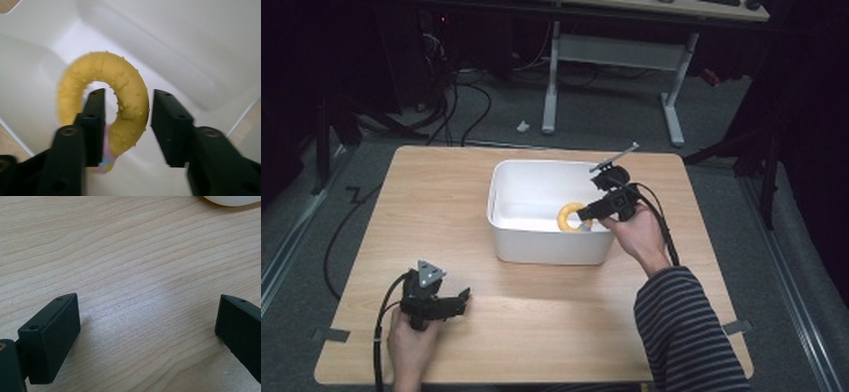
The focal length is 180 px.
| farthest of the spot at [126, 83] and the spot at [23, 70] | the spot at [23, 70] |
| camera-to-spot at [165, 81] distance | 253 mm |
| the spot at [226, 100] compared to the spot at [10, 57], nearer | the spot at [10, 57] |
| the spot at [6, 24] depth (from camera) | 193 mm |
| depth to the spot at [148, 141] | 239 mm |
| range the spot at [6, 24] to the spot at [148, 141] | 225 mm |
